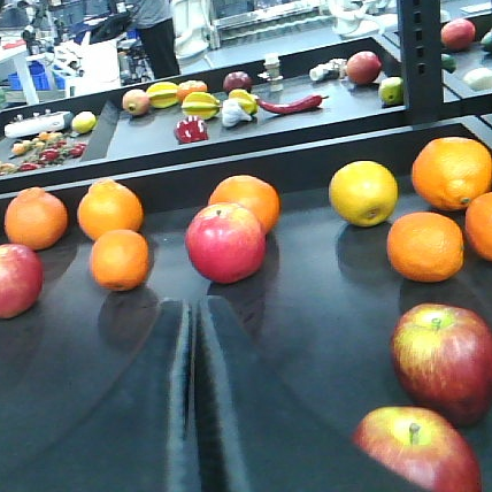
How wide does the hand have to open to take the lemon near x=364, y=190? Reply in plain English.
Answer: Around 82 mm across.
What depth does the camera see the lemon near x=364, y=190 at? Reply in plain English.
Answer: The lemon near x=364, y=190 sits about 703 mm away.
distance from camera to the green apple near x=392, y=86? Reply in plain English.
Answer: Looks like 1186 mm.
